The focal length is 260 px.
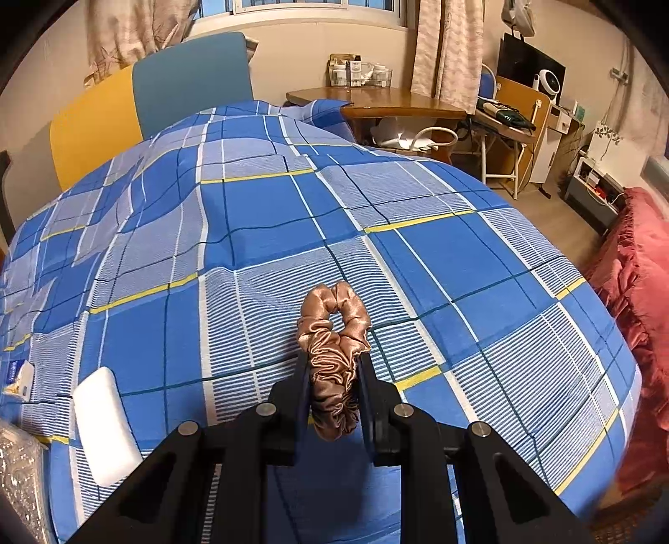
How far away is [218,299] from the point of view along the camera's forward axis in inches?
8.43

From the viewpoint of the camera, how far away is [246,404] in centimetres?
16.1

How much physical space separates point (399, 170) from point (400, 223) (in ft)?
0.47

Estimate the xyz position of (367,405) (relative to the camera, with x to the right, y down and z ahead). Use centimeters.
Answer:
(1.2, 3.8, 8.2)

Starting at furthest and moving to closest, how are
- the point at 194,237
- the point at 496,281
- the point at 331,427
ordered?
the point at 194,237
the point at 496,281
the point at 331,427

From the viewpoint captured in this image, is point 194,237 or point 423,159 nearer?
point 194,237

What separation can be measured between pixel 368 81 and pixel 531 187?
4.847 ft

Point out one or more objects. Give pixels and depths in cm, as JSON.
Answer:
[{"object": "blue plaid cover", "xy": [259, 234], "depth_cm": 26.2}, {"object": "bronze satin scrunchie", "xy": [335, 343], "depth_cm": 11.7}]

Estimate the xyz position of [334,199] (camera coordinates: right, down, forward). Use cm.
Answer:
(0.2, -11.5, 30.3)

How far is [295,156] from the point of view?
375 millimetres

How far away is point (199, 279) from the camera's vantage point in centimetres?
22.9

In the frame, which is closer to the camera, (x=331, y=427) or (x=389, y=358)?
(x=331, y=427)

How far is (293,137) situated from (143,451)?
0.57m

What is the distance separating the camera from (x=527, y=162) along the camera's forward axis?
117.2cm

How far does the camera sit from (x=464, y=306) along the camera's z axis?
0.20 m

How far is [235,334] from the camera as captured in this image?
0.19 m

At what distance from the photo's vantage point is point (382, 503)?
0.12 m

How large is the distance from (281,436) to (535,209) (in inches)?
75.35
